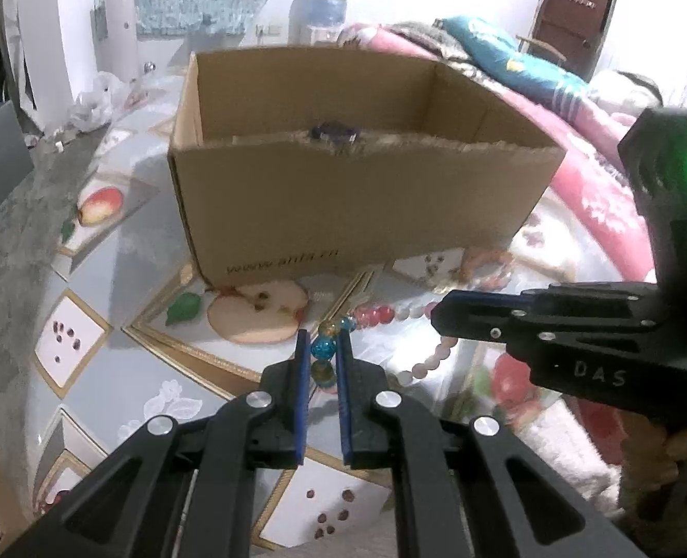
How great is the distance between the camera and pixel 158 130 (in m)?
0.332

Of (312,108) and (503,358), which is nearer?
(503,358)

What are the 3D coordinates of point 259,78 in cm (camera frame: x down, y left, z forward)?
(-22.5, 9.2, 29.7)

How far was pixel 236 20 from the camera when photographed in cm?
148.4

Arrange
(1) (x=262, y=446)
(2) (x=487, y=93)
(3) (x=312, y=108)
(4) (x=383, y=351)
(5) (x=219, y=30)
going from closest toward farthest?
(1) (x=262, y=446) < (4) (x=383, y=351) < (2) (x=487, y=93) < (3) (x=312, y=108) < (5) (x=219, y=30)

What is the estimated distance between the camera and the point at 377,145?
0.506ft

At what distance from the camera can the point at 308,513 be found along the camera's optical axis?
0.453 ft

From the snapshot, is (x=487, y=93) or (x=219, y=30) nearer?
(x=487, y=93)

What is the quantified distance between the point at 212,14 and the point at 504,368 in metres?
2.323

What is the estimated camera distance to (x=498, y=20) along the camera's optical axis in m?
1.865

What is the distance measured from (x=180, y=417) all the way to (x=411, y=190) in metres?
0.197

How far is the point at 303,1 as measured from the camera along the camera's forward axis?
4.976 ft

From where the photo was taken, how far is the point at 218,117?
0.312 metres

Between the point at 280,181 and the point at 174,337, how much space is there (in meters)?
0.123

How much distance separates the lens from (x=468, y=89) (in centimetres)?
29.8

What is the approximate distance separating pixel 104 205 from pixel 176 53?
2.089 metres

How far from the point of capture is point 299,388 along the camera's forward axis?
0.087 m

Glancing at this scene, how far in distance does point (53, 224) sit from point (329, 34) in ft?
6.270

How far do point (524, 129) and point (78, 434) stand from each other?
0.438m

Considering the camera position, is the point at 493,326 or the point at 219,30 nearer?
the point at 493,326

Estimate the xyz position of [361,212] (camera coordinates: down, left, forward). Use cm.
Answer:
(-4.1, -1.2, 19.5)

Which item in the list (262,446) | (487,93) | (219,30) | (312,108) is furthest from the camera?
(219,30)

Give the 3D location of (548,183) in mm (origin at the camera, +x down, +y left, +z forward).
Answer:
(-84, -190, 240)
